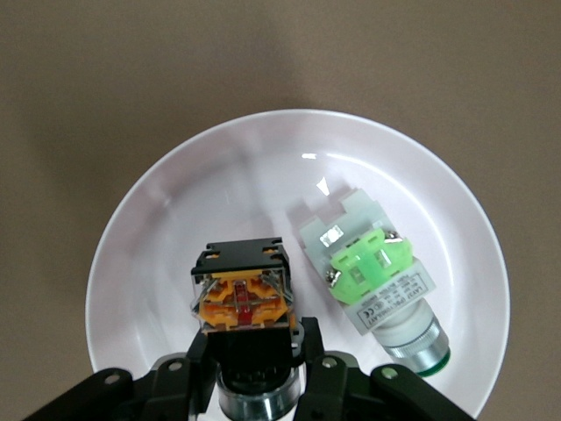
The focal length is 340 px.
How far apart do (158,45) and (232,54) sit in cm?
3.2

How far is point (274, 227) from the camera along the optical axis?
0.506 feet

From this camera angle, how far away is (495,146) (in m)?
0.156

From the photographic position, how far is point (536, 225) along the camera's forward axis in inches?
6.35

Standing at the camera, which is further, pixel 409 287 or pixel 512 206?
pixel 512 206

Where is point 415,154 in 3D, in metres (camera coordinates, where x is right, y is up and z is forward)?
(0.054, 0.023, 0.139)

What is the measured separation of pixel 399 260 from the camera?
132mm

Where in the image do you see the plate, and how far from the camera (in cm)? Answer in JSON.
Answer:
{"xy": [175, 219], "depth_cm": 14.9}

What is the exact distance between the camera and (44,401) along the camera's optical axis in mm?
166

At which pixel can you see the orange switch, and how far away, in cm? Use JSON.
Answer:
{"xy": [241, 294], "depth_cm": 12.1}

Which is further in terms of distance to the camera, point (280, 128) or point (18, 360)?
point (18, 360)

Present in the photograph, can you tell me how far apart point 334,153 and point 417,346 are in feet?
0.283

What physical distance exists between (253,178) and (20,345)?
0.455 feet

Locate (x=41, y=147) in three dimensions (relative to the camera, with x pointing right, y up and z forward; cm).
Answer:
(-10.7, 2.9, 15.0)

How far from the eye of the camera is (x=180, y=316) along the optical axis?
159 mm

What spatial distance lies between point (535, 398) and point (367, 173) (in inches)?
5.86

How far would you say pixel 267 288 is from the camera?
120 millimetres

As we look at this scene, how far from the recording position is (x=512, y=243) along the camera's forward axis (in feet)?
0.533
